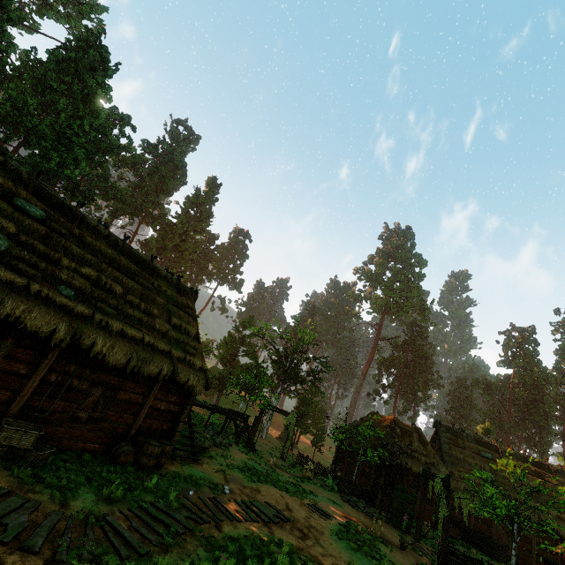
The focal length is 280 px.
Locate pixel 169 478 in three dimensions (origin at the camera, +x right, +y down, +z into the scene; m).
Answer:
(-4.10, 7.16, 10.30)

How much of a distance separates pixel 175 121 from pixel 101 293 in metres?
61.9

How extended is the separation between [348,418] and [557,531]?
126 ft

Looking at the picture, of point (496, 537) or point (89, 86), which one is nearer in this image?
point (496, 537)

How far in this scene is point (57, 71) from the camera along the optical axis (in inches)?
1145

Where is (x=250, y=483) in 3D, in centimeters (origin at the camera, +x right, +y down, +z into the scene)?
(-150, 934, 1313)

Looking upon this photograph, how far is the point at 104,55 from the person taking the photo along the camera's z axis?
30.8 meters

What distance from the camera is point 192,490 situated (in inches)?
403

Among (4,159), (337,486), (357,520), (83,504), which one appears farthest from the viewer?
(337,486)

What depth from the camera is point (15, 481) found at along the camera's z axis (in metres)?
6.63

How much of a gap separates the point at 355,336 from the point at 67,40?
7348 centimetres

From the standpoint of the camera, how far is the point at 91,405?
9.52 m

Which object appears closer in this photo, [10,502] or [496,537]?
[10,502]

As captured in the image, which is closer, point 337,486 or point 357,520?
point 357,520

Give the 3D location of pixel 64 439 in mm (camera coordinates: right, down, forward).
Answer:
(-6957, 5010, 9031)

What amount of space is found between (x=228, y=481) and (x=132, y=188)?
51076 mm

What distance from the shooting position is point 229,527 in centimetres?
866

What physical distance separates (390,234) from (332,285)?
19.9m

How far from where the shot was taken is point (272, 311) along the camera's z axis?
2803 inches

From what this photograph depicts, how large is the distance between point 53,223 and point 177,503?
33.7 feet

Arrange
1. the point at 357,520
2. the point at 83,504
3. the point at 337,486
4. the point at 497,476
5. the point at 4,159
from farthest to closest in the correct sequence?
the point at 497,476, the point at 337,486, the point at 357,520, the point at 4,159, the point at 83,504

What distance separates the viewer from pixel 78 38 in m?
30.2

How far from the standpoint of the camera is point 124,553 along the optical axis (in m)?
5.72
